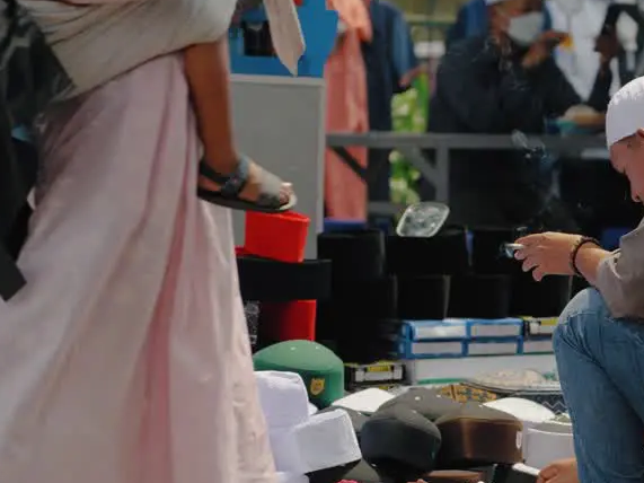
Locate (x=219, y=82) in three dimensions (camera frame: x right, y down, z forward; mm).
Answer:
(-184, -284, 7621)

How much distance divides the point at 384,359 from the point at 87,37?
8.23 m

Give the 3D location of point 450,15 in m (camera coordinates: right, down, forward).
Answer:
(1.17, -2.06, 38.76)

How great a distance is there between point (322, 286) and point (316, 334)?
1079 mm

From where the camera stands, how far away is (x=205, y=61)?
760 cm

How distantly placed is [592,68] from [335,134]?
5750 millimetres

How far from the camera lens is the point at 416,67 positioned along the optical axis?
2912 centimetres

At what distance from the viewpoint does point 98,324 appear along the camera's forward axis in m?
7.33

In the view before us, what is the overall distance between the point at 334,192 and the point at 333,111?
3.58ft

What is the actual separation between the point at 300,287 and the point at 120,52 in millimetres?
6899

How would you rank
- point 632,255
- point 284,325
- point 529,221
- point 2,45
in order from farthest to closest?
1. point 529,221
2. point 284,325
3. point 632,255
4. point 2,45

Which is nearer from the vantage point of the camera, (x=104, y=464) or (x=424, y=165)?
(x=104, y=464)

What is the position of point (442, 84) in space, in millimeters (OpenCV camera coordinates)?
(689, -899, 24253)

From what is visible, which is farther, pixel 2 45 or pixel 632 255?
pixel 632 255

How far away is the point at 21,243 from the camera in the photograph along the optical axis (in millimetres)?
7498

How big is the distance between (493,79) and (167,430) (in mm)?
16711

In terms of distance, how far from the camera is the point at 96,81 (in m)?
7.41

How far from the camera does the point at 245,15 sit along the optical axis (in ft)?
53.3

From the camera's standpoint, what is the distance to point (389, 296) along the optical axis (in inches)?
609

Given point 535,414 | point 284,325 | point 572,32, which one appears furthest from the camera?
point 572,32

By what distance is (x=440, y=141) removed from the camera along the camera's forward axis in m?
23.3

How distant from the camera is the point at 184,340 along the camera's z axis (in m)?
7.47

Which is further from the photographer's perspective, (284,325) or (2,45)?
(284,325)
